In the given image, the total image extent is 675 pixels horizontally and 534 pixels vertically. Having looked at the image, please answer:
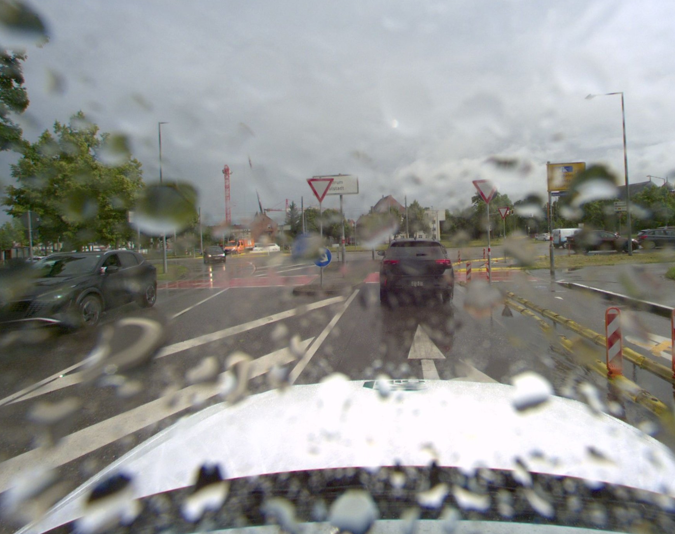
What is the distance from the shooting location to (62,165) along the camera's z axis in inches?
1221

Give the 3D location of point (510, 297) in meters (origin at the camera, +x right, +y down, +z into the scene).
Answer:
(4.35, 0.77, 8.93)

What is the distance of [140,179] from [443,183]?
2625 cm

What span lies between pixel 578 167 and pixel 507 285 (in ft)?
22.7

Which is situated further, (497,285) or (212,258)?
(212,258)

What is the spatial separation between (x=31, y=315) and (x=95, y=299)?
3.28ft

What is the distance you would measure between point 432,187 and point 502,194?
2.04m

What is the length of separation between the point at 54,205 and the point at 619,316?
107 ft

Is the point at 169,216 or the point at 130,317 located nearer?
the point at 130,317

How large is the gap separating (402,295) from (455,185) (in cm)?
442

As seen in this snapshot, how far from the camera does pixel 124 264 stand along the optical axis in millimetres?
10707

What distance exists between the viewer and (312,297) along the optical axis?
11.2m

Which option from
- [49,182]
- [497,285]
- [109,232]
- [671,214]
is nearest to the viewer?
[497,285]

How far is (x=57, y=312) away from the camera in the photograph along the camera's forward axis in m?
8.37

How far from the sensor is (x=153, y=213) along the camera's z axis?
2877cm

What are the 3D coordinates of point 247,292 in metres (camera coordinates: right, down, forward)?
(-2.75, 0.79, 12.80)

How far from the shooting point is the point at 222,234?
7119cm

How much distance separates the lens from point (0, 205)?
31.7m

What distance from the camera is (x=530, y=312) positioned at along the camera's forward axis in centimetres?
672

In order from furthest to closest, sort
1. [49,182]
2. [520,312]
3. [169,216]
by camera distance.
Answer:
1. [169,216]
2. [49,182]
3. [520,312]

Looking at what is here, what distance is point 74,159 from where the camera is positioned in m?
33.5

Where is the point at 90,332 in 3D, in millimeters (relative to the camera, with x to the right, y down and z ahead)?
(-4902, 1266, 8576)

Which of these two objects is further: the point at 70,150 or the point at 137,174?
the point at 70,150
